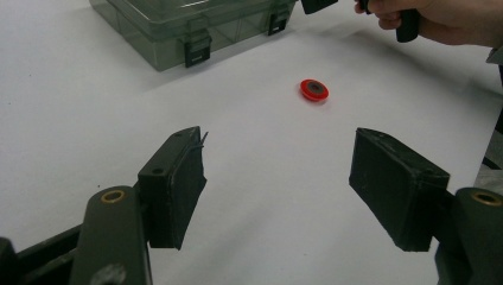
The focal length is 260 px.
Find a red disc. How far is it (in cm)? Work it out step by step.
Pixel: (313, 89)
Opposite edges: (301, 90), (328, 90)
Span in the image = 328 - 301 = 27 px
Real span ≈ 2.8 cm
Distance = focal length · real span / span in the image = 260 · 2.8 / 27 = 27.0 cm
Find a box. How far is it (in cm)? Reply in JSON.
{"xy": [174, 30], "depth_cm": 20.8}
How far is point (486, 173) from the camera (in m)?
0.258
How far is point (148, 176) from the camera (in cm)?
7.0
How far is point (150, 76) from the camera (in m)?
0.228
